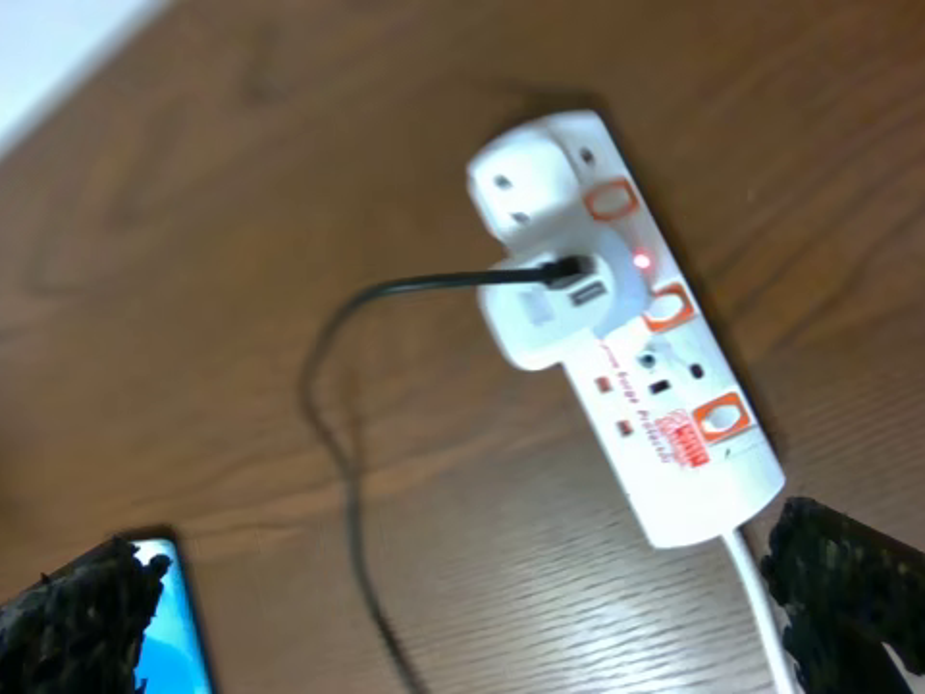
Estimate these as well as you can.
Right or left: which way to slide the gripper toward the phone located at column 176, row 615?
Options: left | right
left
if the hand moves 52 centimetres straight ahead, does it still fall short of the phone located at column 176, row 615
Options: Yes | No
No
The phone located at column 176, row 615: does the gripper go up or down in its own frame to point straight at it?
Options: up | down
down
